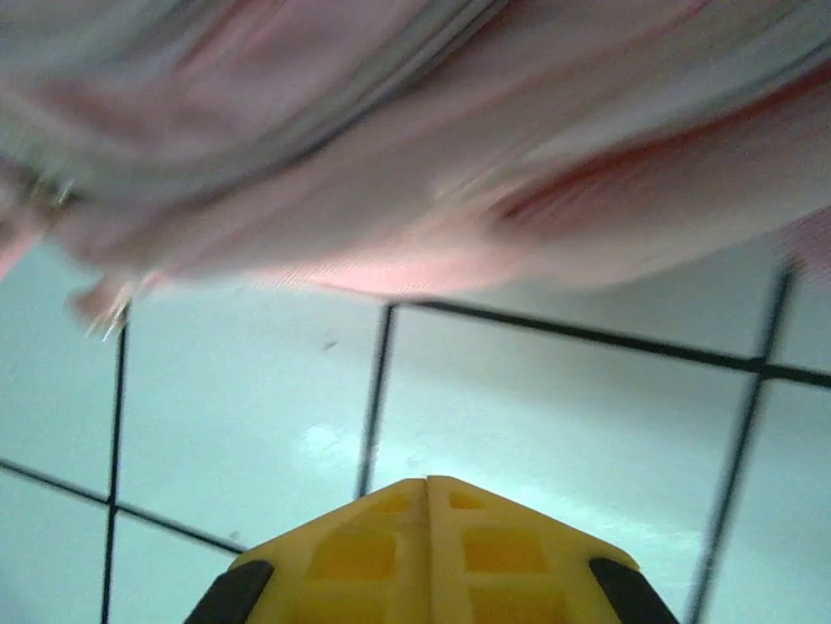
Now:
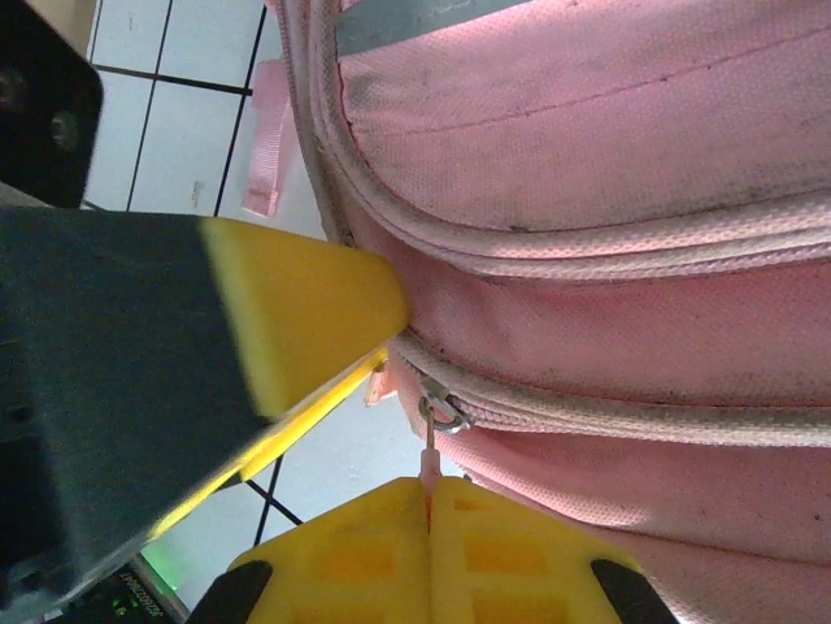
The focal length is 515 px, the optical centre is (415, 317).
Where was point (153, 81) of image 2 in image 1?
out of view
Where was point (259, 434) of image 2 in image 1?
out of view
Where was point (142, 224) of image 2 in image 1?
moved
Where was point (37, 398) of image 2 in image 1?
out of view
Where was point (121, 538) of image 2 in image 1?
moved
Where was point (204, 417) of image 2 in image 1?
out of view
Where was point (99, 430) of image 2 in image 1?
out of view
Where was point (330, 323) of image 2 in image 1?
out of view
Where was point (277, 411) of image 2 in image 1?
out of view
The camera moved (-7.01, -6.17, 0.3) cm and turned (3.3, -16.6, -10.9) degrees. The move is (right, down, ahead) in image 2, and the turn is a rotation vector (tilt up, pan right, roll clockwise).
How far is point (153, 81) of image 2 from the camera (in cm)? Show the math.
Same point in image 1: out of view, so can't triangulate
Depth ≈ 34.2 cm
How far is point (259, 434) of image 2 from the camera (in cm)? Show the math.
Same point in image 1: out of view, so can't triangulate
Depth ≈ 7.7 cm
